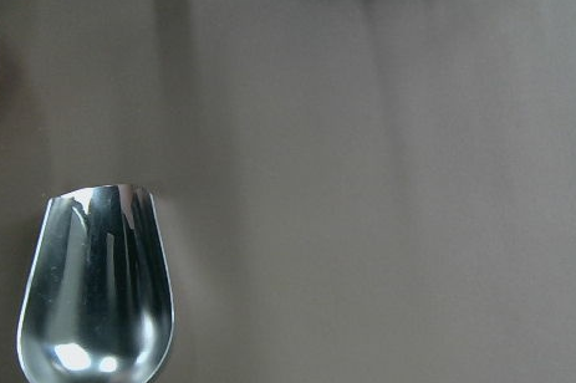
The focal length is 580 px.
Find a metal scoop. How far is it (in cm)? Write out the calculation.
Pixel: (95, 311)
Endpoints: (15, 339), (158, 370)
Apparent size = sqrt((158 - 15)^2 + (370 - 339)^2) = 146 px
True size ≈ 9.2 cm
Distance from the camera = focal length * true size / apparent size = 580 * 9.2 / 146 = 36.5 cm
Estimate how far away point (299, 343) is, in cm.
39.8
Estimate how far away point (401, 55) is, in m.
0.415
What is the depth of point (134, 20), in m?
0.416
